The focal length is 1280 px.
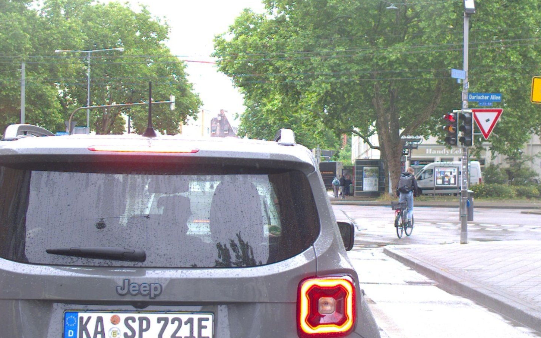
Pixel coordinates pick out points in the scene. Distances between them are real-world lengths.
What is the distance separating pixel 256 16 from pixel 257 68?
15.5 ft

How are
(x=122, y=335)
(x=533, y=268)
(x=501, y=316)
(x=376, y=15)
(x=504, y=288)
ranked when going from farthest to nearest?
(x=376, y=15), (x=533, y=268), (x=504, y=288), (x=501, y=316), (x=122, y=335)

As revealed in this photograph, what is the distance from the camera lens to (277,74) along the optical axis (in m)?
74.4

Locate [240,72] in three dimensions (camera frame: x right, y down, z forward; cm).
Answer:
(-181, -578, 7703)

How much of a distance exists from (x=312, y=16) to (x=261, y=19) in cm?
560

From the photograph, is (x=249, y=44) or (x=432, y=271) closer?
(x=432, y=271)

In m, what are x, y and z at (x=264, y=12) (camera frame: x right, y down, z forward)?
(-0.37, -9.49, 77.79)

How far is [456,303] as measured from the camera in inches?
625

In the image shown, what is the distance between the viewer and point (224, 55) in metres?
77.0

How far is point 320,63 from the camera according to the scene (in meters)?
71.6

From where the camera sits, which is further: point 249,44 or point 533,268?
point 249,44

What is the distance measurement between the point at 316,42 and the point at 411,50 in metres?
5.32

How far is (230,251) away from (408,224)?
28886 mm

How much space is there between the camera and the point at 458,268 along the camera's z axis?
20.5m

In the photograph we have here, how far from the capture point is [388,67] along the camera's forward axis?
78700 mm

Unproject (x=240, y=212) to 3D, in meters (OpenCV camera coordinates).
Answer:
(-0.10, 0.15, 4.40)

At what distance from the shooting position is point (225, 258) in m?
4.42

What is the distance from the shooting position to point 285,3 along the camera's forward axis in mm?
75871

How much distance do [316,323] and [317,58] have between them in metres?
68.0

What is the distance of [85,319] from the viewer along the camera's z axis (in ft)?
14.3

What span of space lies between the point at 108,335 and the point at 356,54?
68393mm

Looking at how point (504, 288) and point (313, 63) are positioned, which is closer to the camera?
point (504, 288)

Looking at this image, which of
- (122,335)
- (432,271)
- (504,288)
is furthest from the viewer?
(432,271)
